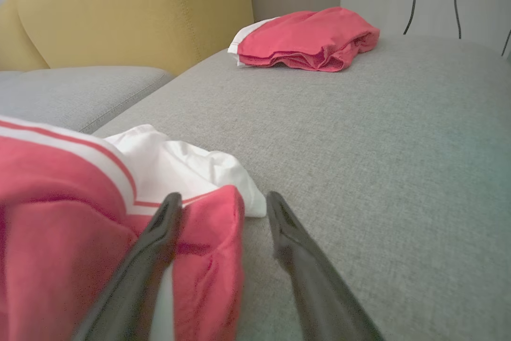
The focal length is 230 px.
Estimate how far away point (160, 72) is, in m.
0.587
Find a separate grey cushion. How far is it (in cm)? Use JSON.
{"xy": [383, 141], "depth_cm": 18.0}
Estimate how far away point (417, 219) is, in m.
0.133
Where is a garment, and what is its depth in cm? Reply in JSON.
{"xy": [312, 40], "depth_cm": 28.5}
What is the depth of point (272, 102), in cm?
24.5
